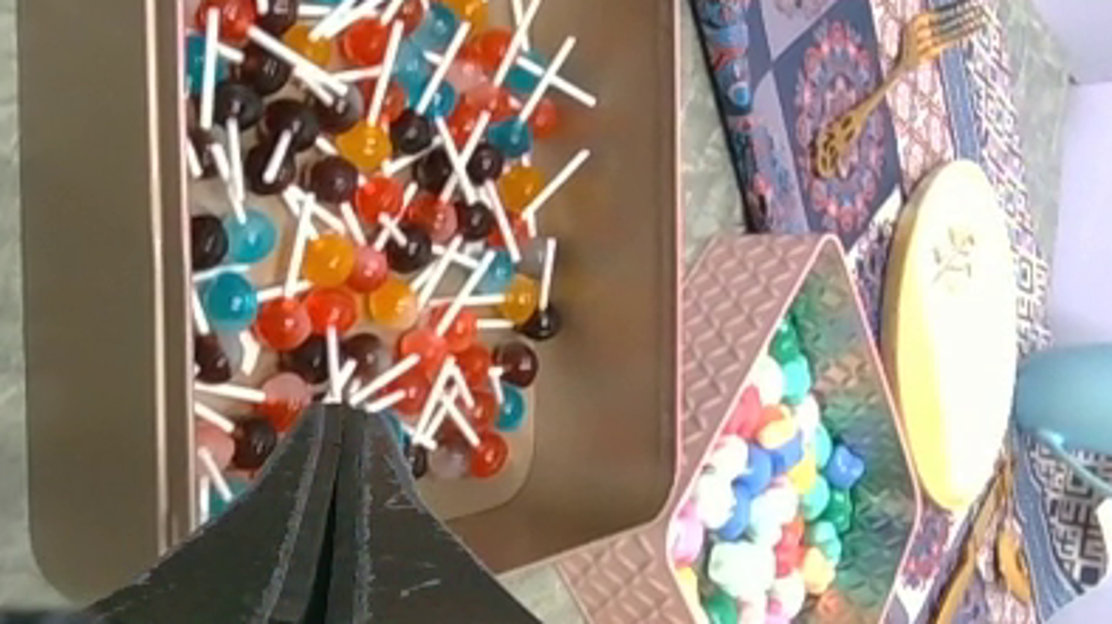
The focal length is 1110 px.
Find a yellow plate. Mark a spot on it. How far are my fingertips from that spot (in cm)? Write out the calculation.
Where the fingertips would meet: at (350, 435), depth ≈ 14.9 cm
Yellow plate: at (946, 317), depth ≈ 65.1 cm
Forward = object depth − fingertip depth = 65.1 − 14.9 = 50.2 cm
Right of the fingertips ≈ 33.3 cm
Down from the fingertips ≈ -0.9 cm
Distance = √(forward² + right² + down²) = √(50.2² + 33.3² + (-0.9)²) = 60.2 cm
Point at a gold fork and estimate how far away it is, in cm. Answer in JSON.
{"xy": [946, 26], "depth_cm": 66.3}
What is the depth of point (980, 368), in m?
0.687
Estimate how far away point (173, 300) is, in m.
0.213
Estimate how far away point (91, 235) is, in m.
0.228
